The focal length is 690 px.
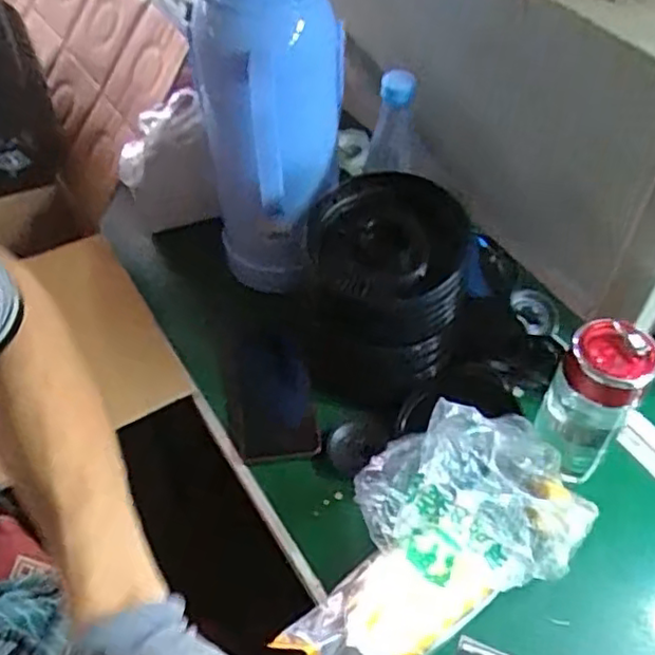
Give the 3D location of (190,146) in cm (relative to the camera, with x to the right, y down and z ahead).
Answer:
(-15.1, -19.9, 78.7)

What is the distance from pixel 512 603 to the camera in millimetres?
572

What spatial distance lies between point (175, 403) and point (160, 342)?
0.07 m

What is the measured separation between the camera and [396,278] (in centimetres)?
57.4

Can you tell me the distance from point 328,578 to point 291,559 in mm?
36

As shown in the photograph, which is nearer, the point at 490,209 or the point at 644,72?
the point at 644,72

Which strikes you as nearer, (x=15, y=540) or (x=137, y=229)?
(x=15, y=540)

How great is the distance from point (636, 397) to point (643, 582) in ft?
0.60

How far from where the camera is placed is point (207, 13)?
61.4 cm

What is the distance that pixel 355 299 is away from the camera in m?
0.61

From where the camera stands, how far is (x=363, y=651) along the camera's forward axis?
0.50 meters

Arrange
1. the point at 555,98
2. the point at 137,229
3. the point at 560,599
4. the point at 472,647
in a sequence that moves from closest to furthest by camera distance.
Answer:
the point at 472,647
the point at 560,599
the point at 555,98
the point at 137,229

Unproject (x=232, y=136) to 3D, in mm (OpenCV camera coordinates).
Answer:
(-86, -174, 651)

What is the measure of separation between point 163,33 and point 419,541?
55.1cm

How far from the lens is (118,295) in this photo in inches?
28.91

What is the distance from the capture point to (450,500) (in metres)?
0.49

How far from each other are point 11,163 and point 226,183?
0.27 metres

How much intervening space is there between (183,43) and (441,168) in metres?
0.35

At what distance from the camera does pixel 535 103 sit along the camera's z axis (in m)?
0.68

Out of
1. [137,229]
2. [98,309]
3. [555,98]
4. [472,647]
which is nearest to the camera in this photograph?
[472,647]

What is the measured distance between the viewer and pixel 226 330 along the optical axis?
796 mm

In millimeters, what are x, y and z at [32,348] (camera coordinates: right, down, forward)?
(-173, 13, 414)
